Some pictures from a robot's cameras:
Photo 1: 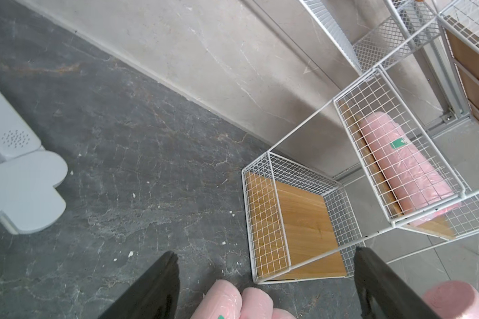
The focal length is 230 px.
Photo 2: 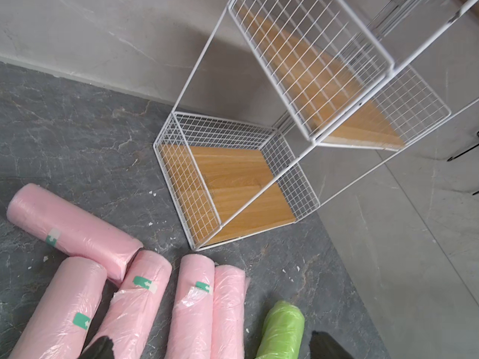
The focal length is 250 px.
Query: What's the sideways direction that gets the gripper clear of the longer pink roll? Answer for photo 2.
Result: right
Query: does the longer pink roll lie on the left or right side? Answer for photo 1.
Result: right
